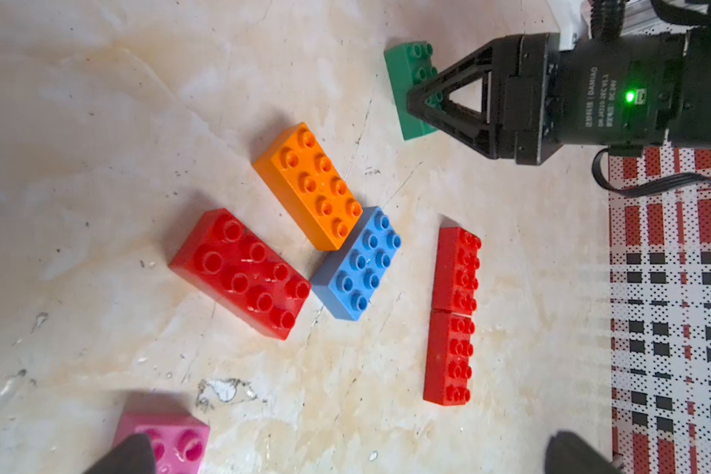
From which side should air be blown at the red lego brick located at (224, 259) to move it toward the photo's middle, right or left?
Answer: left
Would the red lego brick located at (224, 259) sit on the left once the photo is rotated through 180 degrees?
Answer: no
Always grabbing the rightmost remaining item in view, which of the blue brick located at (348, 277) or the red studded plastic brick located at (456, 282) gets picked second?
Answer: the blue brick
Suppose the image were accidentally flipped horizontally. Would the red studded plastic brick located at (456, 282) then show up to the left or right of the orange brick located at (296, 169)?
Answer: left
If the image is read out row by row starting from the top, is the orange brick located at (296, 169) reached before the red lego brick located at (224, 259)?
Answer: yes
